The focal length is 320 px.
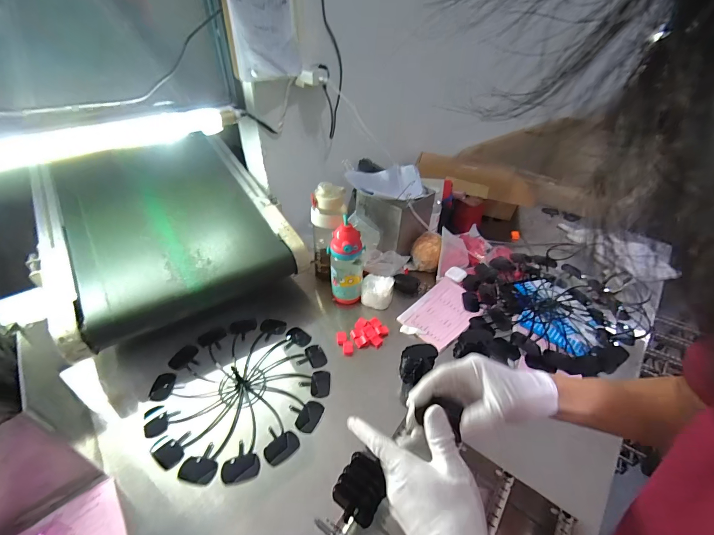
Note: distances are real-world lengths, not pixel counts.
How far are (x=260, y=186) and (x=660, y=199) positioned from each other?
1.322m

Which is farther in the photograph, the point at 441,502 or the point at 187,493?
the point at 187,493

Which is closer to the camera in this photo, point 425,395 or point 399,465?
point 399,465

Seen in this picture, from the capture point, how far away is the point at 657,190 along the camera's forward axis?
111.3cm

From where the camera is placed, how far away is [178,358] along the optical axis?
2.198 feet

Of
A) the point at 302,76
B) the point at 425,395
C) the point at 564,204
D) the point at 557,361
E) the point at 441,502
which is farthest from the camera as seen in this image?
the point at 564,204

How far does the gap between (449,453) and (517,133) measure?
180.4cm

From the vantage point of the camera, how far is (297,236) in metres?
0.776

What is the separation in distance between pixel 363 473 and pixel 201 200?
0.717 meters

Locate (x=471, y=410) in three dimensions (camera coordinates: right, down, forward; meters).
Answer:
(0.119, 0.149, 0.336)

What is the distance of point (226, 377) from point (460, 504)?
496mm

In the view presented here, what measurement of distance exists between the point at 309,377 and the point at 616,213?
3.877ft

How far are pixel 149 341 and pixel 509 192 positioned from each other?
1.080 m

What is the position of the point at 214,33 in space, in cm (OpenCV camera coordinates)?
(-31.3, -51.5, 71.0)

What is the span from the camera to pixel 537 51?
876mm

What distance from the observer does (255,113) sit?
2.573 ft

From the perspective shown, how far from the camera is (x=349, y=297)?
796mm

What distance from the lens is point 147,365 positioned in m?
0.651

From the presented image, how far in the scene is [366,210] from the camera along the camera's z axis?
0.878m

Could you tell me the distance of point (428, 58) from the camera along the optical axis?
0.746 metres

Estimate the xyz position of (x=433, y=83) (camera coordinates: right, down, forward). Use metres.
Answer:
(0.207, -0.495, 0.868)

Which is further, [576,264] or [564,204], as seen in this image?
[564,204]

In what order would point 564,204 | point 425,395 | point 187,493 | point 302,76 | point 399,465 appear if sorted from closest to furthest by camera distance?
point 399,465 → point 425,395 → point 187,493 → point 302,76 → point 564,204
